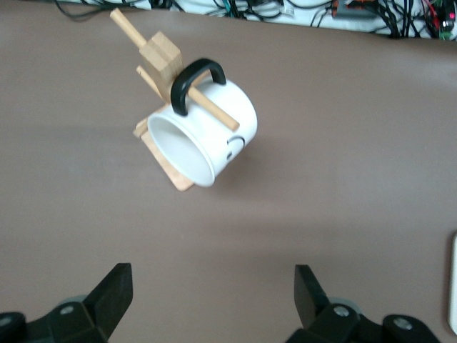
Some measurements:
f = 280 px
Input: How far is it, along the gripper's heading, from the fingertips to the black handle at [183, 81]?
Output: 8.7 cm
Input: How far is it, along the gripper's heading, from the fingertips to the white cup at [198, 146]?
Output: 10.5 cm
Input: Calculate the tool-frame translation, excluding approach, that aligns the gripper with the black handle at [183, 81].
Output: left 3.1 cm and up 13.5 cm
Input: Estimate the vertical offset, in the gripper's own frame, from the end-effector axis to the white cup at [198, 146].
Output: up 8.0 cm
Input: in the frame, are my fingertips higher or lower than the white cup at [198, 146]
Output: lower
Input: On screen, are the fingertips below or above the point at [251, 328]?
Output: above
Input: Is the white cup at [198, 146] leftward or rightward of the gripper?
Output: left
